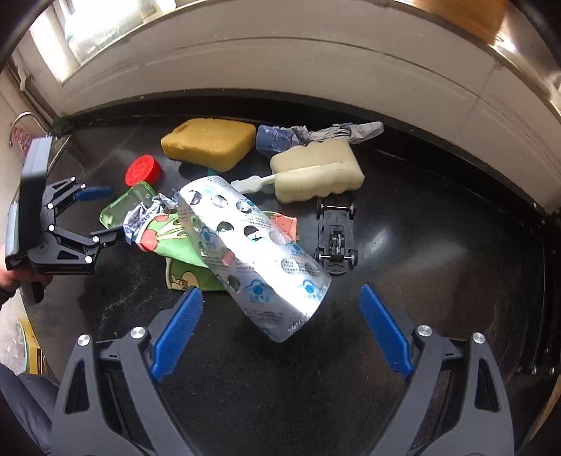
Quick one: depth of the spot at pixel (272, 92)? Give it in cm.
21.9 cm

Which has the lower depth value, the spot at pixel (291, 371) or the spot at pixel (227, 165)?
The spot at pixel (291, 371)

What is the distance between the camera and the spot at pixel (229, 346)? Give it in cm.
16.0 cm

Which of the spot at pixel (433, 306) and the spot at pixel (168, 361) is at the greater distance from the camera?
The spot at pixel (433, 306)

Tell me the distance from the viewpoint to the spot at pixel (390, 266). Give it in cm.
17.5 cm

